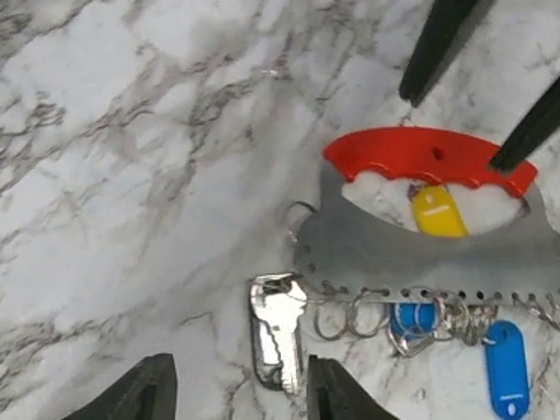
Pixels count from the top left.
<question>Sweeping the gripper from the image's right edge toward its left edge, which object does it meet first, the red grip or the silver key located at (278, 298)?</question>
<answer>the red grip</answer>
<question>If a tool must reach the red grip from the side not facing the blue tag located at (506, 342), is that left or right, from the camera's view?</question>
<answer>left</answer>
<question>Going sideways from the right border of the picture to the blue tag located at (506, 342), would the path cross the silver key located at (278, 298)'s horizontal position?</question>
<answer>no</answer>
